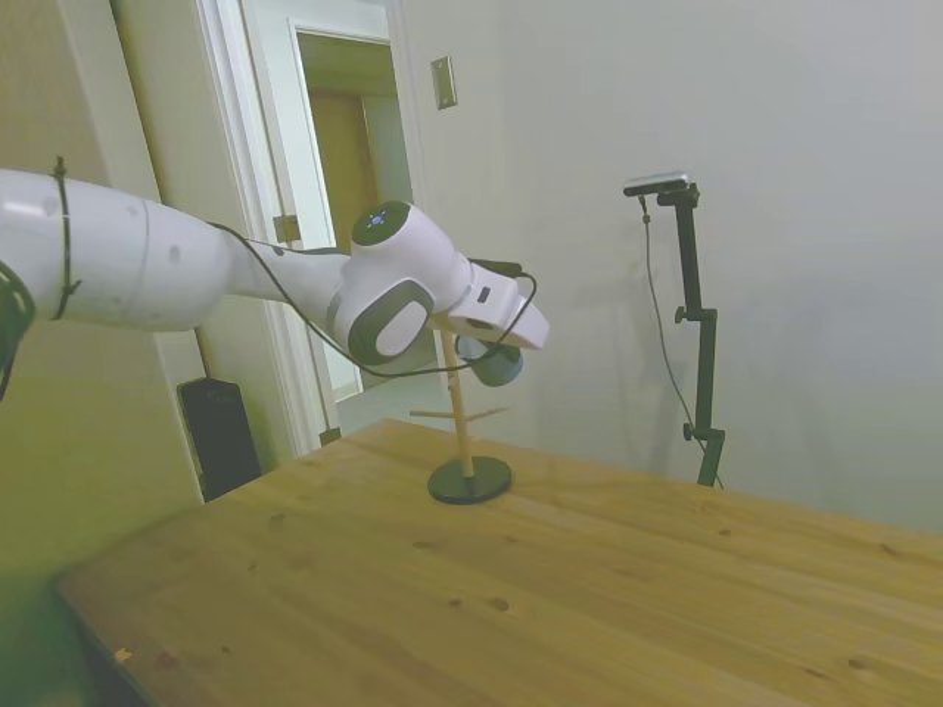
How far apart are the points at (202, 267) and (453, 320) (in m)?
0.298
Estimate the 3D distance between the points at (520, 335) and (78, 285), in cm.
44.5
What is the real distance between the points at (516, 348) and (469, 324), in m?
0.170
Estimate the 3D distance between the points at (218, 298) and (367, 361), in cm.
17.7
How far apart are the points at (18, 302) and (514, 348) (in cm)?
59.2
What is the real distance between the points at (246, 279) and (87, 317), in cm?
19.0
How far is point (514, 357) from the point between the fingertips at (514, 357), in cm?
1.8
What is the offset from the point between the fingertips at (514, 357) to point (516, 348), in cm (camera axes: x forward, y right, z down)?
-2.2, 0.1, -1.3
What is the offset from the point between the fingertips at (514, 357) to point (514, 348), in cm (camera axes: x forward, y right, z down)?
-2.7, -0.2, -1.3
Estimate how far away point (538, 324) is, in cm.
71.9
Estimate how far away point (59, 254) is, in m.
0.407
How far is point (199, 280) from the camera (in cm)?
47.6
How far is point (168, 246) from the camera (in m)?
0.454
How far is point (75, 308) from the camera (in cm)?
43.4
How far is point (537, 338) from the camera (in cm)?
72.1
